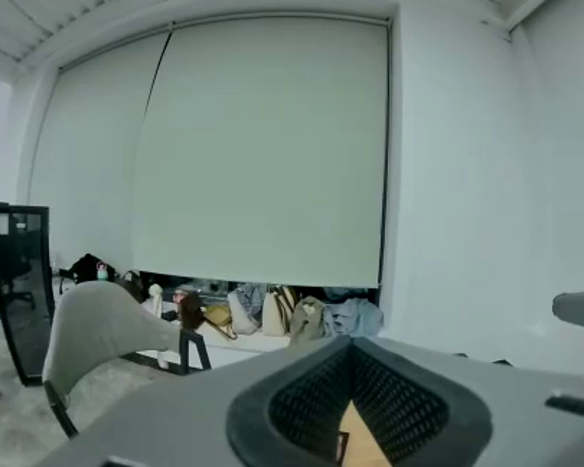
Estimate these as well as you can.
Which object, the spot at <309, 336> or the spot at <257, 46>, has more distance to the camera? Of the spot at <309, 336> and the spot at <257, 46>, the one sitting further away is the spot at <257, 46>.
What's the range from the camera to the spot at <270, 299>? The distance between the lens and the spot at <270, 299> is 1.17 meters.
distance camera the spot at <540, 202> Looking through the camera, the spot at <540, 202> is about 0.86 meters away.
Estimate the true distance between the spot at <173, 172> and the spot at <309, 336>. distance from the spot at <173, 172> to the spot at <309, 336> is roughly 1.32 meters
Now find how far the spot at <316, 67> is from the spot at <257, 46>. The 3D distance between the spot at <257, 46> and the spot at <316, 67> comes to 0.48 meters.
